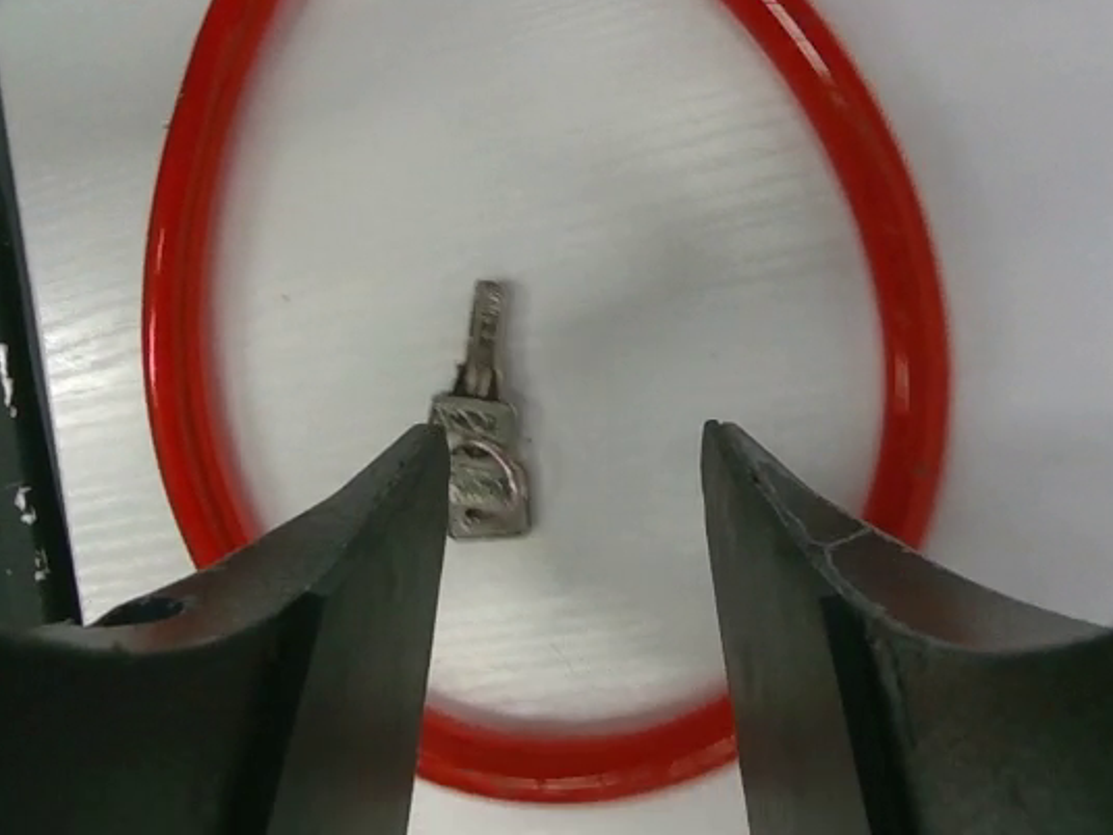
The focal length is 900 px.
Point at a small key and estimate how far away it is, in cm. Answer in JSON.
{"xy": [470, 410], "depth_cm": 18.9}
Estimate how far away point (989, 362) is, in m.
0.17
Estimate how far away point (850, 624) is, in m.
0.07
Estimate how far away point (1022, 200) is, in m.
0.17
